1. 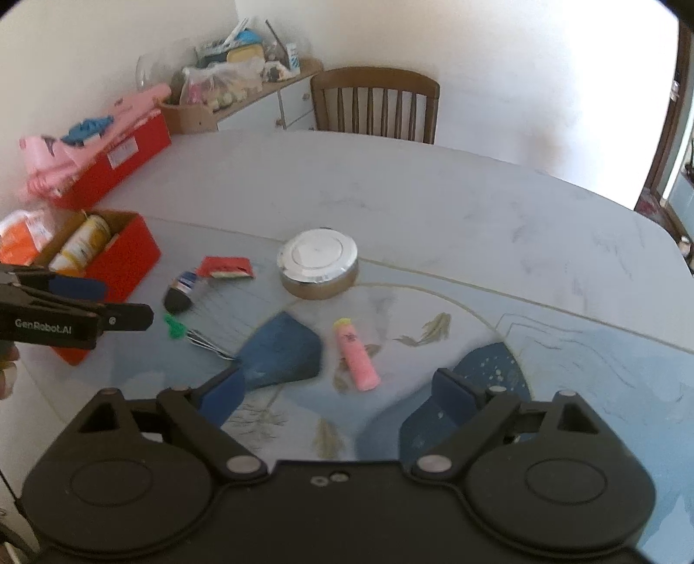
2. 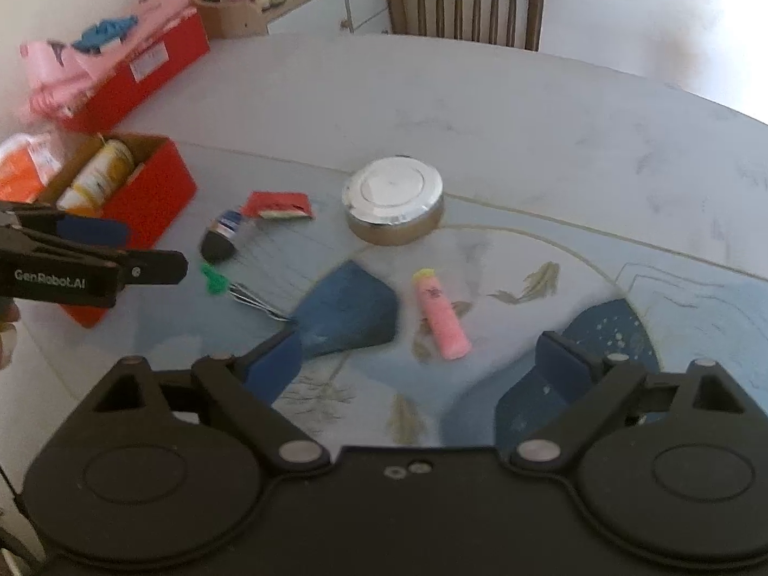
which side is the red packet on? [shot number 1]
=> Left.
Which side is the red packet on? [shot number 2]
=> Left.
